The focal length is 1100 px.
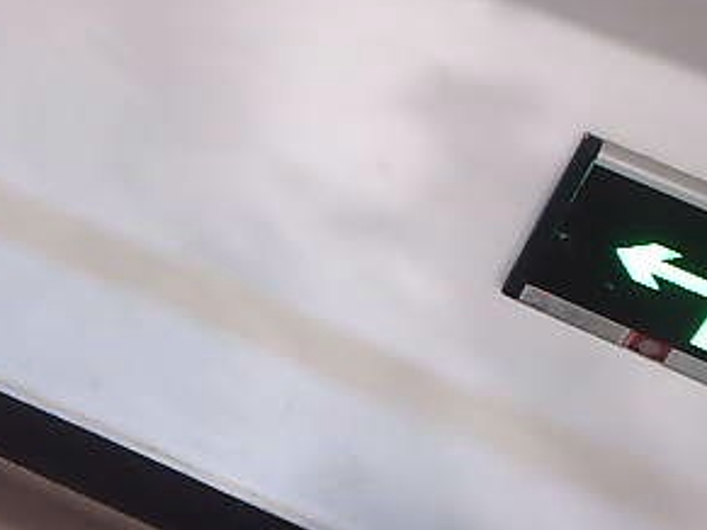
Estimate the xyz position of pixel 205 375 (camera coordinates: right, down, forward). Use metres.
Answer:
(-0.142, 0.105, 1.071)

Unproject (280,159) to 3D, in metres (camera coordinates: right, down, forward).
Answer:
(-0.058, -0.084, 0.873)

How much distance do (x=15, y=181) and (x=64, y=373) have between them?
0.242 meters

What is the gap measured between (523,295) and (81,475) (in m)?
0.589

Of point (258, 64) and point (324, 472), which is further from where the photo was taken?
point (324, 472)

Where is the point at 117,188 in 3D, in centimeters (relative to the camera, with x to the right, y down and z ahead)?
(-20.4, -6.6, 94.8)

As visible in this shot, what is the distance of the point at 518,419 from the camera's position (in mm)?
980

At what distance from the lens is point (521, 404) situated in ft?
3.174

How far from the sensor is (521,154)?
806 mm

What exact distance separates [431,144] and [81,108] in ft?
0.974

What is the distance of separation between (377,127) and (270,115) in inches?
3.41

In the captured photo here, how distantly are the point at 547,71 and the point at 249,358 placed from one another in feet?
1.388

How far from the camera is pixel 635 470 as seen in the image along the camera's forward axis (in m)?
0.976

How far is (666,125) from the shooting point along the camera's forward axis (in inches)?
29.86

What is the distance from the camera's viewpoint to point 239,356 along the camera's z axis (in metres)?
1.040

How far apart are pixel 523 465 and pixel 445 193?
298mm

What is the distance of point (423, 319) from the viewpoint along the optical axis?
93.9cm

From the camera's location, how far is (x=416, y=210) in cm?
86.6

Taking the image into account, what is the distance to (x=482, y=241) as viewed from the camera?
2.845 feet

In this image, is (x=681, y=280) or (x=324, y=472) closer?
(x=681, y=280)

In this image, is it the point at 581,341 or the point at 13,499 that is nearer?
the point at 581,341
